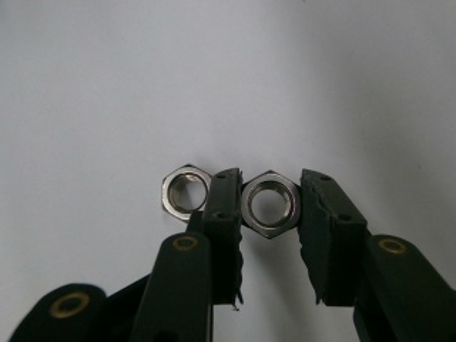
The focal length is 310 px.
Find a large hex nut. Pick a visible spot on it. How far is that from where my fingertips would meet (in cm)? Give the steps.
Where the fingertips would meet: pixel (263, 189), depth ~ 11.2 cm
Large hex nut: pixel (270, 181), depth ~ 10.2 cm
Ahead = object depth - fingertip depth = 10.2 - 11.2 = -1.0 cm
Right of the fingertips ~ 0.1 cm
Down from the fingertips ~ -0.3 cm
Distance = sqrt(ahead**2 + right**2 + down**2) = sqrt((-1.0)**2 + 0.1**2 + (-0.3)**2) = 1.0 cm
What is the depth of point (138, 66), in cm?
14.7
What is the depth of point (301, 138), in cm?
13.2
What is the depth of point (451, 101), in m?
0.13
